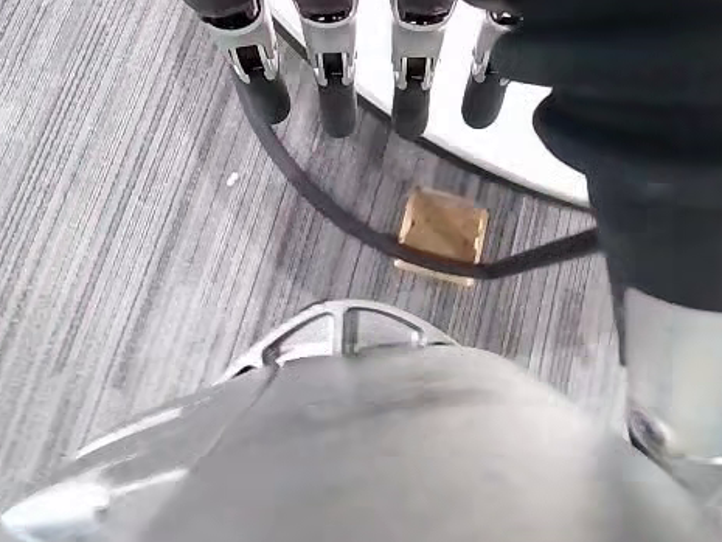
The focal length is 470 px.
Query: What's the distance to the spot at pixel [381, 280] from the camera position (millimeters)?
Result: around 599 mm
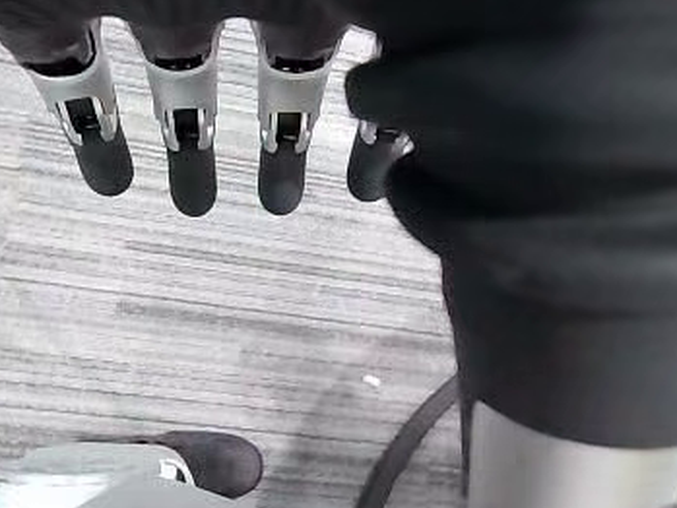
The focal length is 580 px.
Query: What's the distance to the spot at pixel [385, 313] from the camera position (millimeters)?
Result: around 653 mm
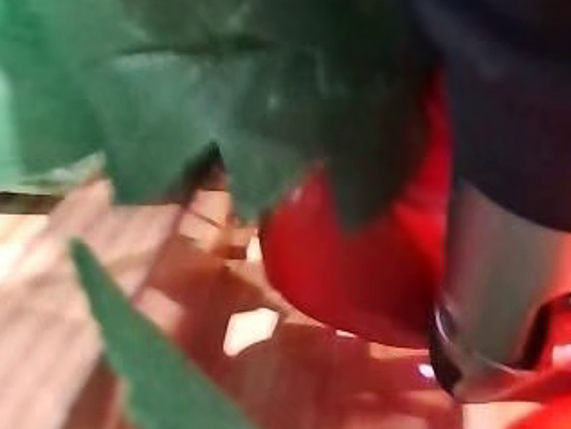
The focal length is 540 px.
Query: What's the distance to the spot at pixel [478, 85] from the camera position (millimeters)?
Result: around 60 mm
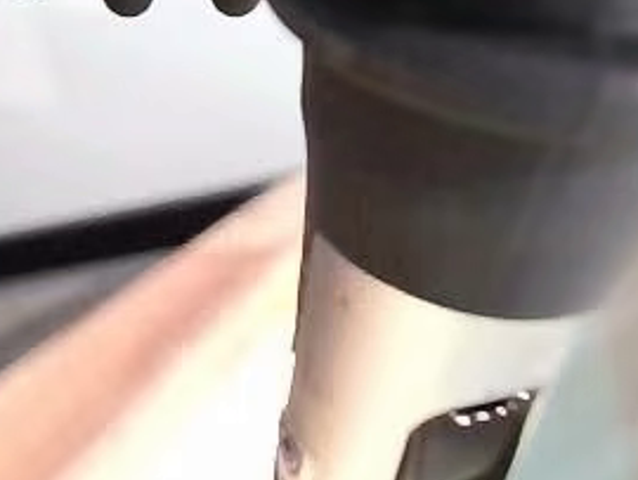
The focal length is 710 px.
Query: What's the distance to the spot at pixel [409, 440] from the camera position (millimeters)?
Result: around 100 mm
